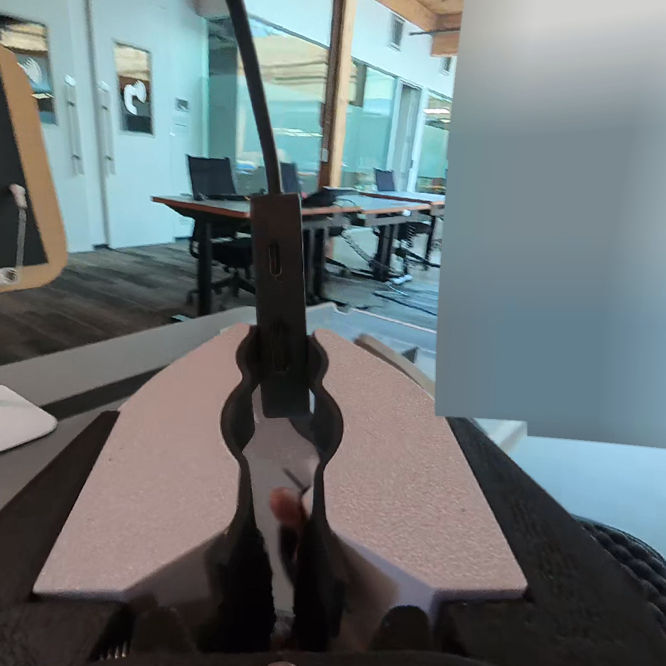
[request] Could you estimate how far pixel (313,632) is from the camera (m)? Return JSON.
[reply] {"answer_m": 0.28}
[request] For the log: distance between pixel (403,540) and pixel (338,147) (m)? Return JSON.
[reply] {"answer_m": 5.14}
[request] how far is it pixel (53,530) to pixel (547,604)
Report lengths in m. Return JSON.
[reply] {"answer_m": 0.07}
[request] From this vantage point, how far off is pixel (373,604) (m)? Return JSON.
[reply] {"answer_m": 0.07}
[request] Would you say pixel (547,604) lies more than 0.1 m from where the camera is? Return JSON.
[reply] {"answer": false}
[request] closest to cam between pixel (338,147) and pixel (403,540)? Return JSON.
[reply] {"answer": "pixel (403,540)"}
[request] distance from pixel (313,632) to pixel (373,604) (m)? Return JSON.
[reply] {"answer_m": 0.26}
[request] What's the camera depth reading for pixel (53,530) (m)? Return JSON.
[reply] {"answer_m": 0.07}
